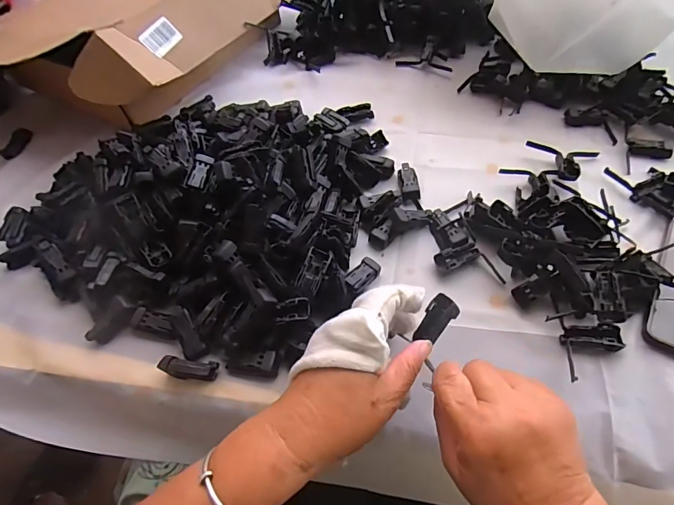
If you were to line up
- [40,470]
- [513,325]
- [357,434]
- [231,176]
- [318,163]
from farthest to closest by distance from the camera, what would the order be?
[40,470], [318,163], [231,176], [513,325], [357,434]

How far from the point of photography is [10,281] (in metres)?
0.453

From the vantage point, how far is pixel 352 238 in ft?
1.392

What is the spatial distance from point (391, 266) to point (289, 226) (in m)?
0.108

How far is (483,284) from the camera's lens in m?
0.391

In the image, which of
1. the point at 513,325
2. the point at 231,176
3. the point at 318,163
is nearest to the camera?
the point at 513,325

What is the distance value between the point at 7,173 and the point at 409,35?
0.574 meters

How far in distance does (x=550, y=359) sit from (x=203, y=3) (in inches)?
24.10

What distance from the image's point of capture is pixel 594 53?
0.469 meters

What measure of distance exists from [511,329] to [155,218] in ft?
1.167

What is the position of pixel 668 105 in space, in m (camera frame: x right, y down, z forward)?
(0.395, -0.176, 0.461)

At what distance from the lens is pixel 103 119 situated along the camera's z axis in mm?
643

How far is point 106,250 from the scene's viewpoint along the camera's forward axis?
44.8 centimetres

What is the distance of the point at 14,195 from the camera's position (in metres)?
0.516

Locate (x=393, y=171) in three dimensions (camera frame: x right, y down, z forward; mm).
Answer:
(66, -93, 476)

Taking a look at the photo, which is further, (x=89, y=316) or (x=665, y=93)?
(x=665, y=93)

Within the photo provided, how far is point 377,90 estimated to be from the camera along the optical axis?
1.844 feet

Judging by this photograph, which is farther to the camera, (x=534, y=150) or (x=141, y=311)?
(x=534, y=150)

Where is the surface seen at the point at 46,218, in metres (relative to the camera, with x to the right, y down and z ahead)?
(-0.296, -0.035, 0.454)

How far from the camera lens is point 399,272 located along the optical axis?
0.410 meters

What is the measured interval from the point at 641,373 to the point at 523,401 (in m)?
0.165

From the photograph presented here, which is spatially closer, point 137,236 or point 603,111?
point 137,236

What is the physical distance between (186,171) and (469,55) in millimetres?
430
